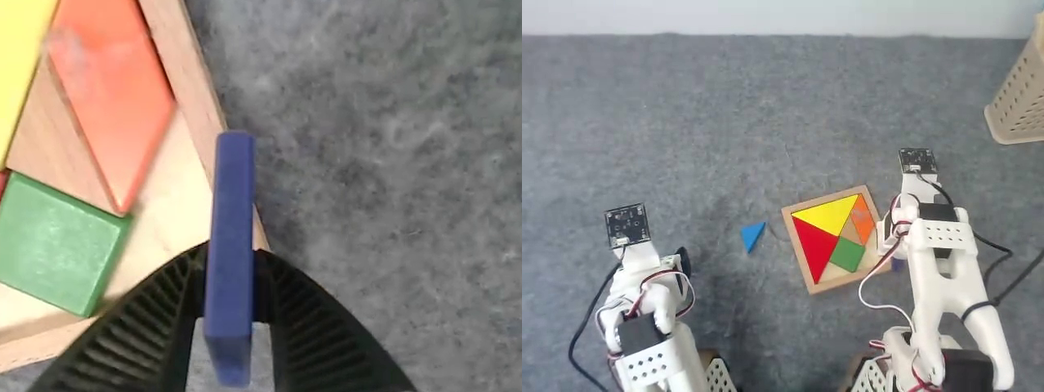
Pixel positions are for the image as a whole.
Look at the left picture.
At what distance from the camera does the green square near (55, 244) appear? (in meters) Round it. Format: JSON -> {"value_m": 0.14}
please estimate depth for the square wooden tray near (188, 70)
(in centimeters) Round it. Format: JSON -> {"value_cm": 13}
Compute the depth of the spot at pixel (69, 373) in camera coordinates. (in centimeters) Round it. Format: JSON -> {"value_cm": 8}
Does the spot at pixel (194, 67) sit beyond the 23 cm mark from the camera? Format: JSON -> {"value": false}
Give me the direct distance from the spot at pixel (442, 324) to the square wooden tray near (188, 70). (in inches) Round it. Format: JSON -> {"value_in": 4}
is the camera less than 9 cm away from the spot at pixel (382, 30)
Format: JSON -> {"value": false}
